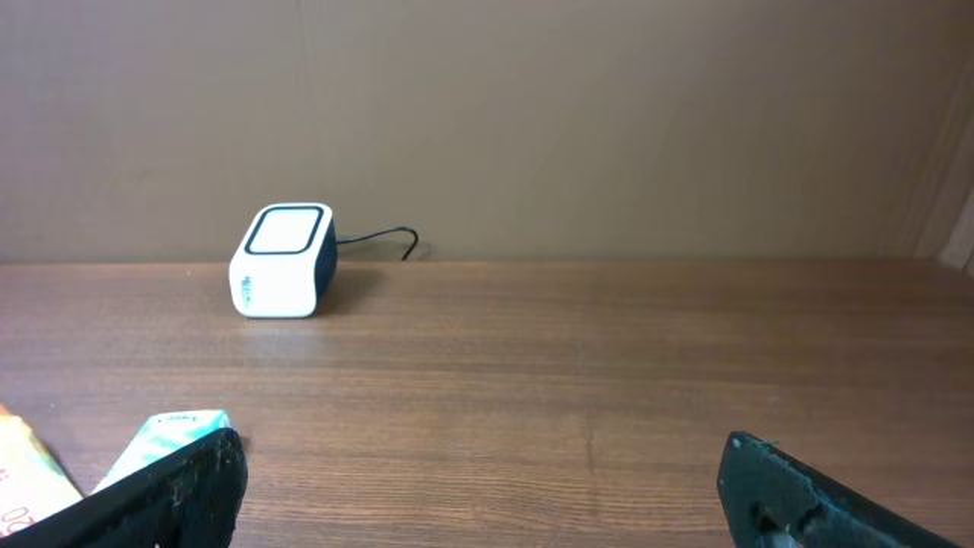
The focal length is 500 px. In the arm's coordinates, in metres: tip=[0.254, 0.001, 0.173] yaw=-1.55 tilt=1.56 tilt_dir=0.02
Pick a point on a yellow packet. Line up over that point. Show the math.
Yellow packet: at (38, 492)
Spot straight below the gripper: below the picture
Offset right in the picture: about -0.270 m
Offset up in the picture: about 0.137 m
Picture right, in the arm's axes = (cos(yaw), sin(yaw)) = (cos(-1.55), sin(-1.55)) = (0.021, -1.000)
Picture up, in the arm's axes = (-sin(yaw), cos(yaw)) = (1.000, 0.021)
Move = offset right * picture right + offset up * picture up = -0.270 * (0.021, -1.000) + 0.137 * (1.000, 0.021) = (0.131, 0.273) m
New position = tip + move = (0.254, 0.001) + (0.131, 0.273) = (0.385, 0.274) m
Distance to move = sqrt(0.131^2 + 0.273^2) = 0.303 m
Already lined up (within 0.02 m)? 0.303 >= 0.02, so no
